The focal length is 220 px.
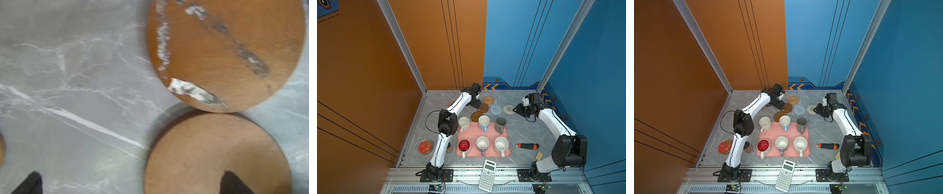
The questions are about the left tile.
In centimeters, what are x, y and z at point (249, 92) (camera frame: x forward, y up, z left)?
(16.8, 0.5, -6.7)

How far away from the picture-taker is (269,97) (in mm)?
180

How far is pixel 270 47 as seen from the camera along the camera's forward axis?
0.528 feet

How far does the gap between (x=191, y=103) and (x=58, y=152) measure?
0.119 metres

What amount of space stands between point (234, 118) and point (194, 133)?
31mm

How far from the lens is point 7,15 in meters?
0.162

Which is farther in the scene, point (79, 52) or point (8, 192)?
point (8, 192)

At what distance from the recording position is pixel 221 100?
0.554 feet

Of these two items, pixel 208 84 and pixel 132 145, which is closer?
pixel 208 84

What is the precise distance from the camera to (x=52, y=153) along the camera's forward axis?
189 millimetres

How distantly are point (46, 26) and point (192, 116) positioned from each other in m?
0.133

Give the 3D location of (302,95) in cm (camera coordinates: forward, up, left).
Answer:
(18.0, 0.3, -11.0)

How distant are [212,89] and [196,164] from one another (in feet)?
0.181

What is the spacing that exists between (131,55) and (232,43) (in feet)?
0.245

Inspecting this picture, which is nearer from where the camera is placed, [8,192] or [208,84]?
[208,84]

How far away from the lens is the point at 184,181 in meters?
0.184

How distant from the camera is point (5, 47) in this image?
168 millimetres

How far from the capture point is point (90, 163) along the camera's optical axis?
0.192m

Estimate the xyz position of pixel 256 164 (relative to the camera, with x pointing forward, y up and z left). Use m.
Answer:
(0.181, -0.044, -0.074)

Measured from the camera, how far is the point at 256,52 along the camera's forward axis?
16.1cm

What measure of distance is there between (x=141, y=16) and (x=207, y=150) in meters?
0.107
